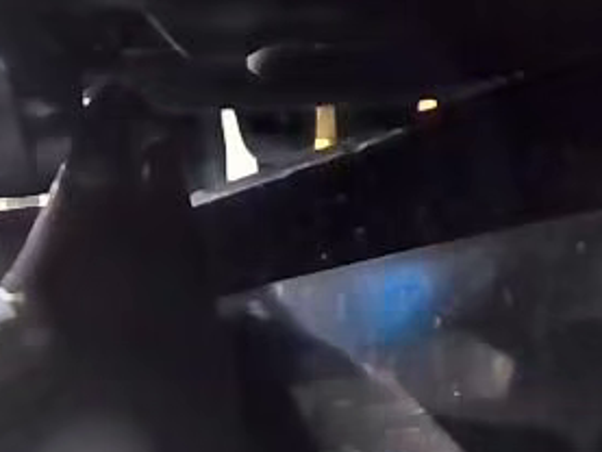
Input: Let me check the distance from the point at [414, 400] to the point at [244, 88]. Report lengths in m. Return JSON.
Output: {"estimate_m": 0.053}
Input: Distance of the point at [468, 181] relative to the point at [244, 64] (m)? Return JSON.
Output: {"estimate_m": 0.046}
Input: How far are the point at [77, 309] and the point at [500, 335] from each other (m)? Return JSON.
Output: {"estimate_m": 0.064}
